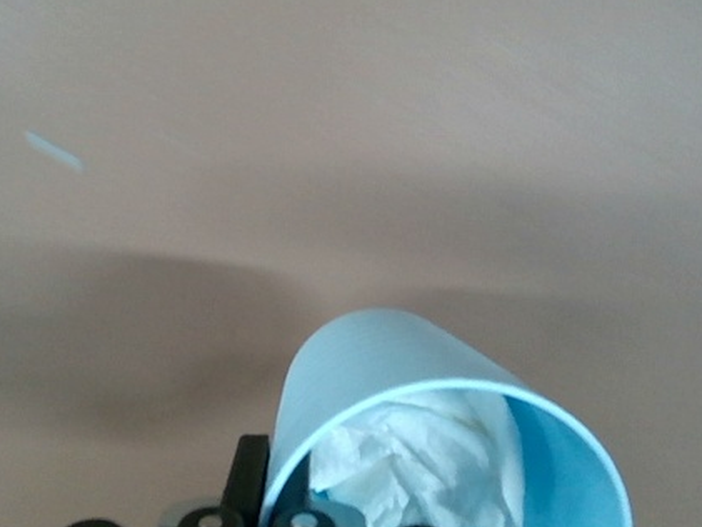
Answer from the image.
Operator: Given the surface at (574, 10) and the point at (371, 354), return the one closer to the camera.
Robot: The point at (371, 354).
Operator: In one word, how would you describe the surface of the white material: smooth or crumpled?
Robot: Crumpled
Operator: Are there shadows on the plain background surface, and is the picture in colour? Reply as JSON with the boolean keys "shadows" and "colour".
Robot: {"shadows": true, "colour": true}
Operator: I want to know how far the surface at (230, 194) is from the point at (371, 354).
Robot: 0.102 metres.
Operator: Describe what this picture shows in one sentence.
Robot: A light blue cup-shaped container with crumpled white material inside is seen near black gripper parts, against a plain beige-brown surface with soft shadows.
